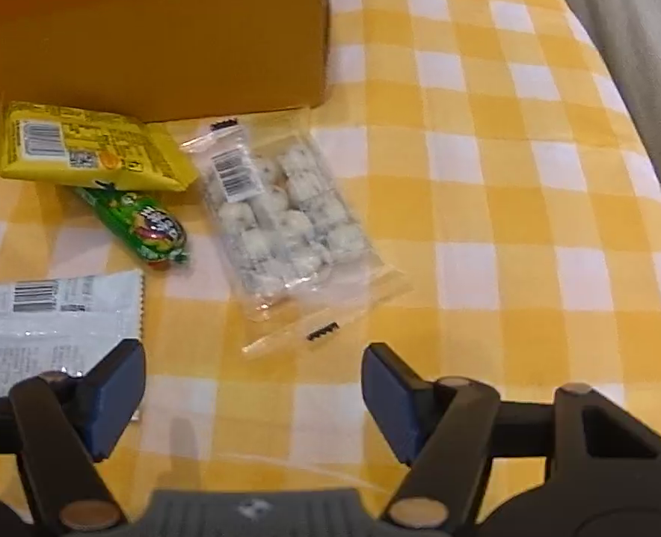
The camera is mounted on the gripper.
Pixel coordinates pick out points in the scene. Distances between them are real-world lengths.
distance from pixel (x=603, y=32) to pixel (x=136, y=421): 0.521 meters
measured depth of pixel (x=446, y=324): 0.218 meters
nearer of pixel (x=136, y=421) and pixel (x=603, y=32): pixel (x=136, y=421)
pixel (x=225, y=59) z-depth: 0.234 meters
pixel (x=377, y=372) z distance from camera: 0.124 meters
